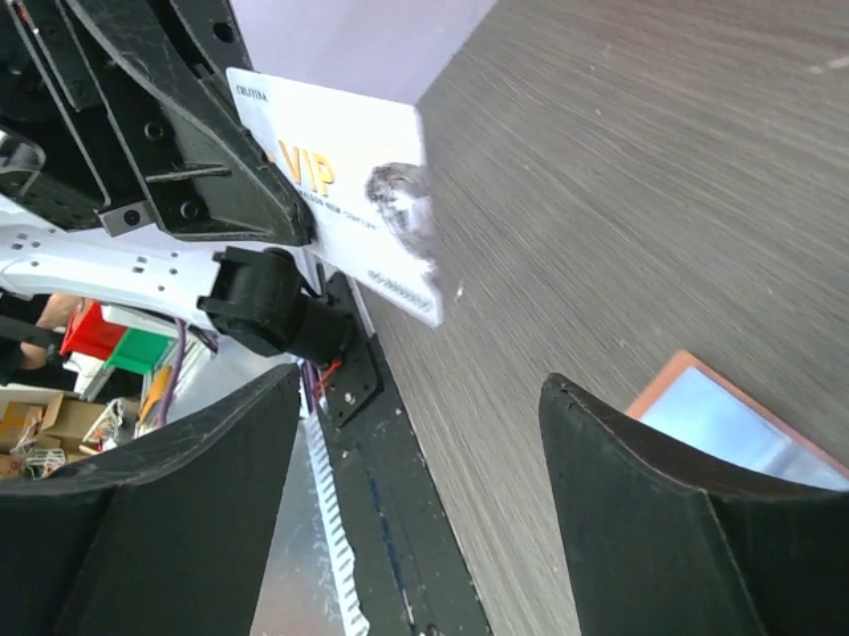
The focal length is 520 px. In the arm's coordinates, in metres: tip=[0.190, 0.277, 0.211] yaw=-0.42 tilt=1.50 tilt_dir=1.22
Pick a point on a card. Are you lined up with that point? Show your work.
Card: at (346, 174)
Going straight down, the gripper lands at: (678, 508)
Offset right in the image ≈ 0.020 m (measured parallel to the ground, though from here the point appears left of the landing spot)
Offset up in the image ≈ 0.031 m
Image right, in the arm's axes = (cos(yaw), sin(yaw)) = (cos(-0.42), sin(-0.42)) = (0.913, -0.408)
Image up, in the arm's axes = (-sin(yaw), cos(yaw)) = (0.408, 0.913)
Move = offset right × image right + offset up × image up = 0.020 × (0.913, -0.408) + 0.031 × (0.408, 0.913) = (0.031, 0.020) m
Goal = tip + move = (0.190, 0.277) + (0.031, 0.020) = (0.221, 0.297) m
Length of the move = √(0.031² + 0.020²) = 0.037 m
Lined up (within 0.02 m)? 0.037 ≥ 0.02, so no
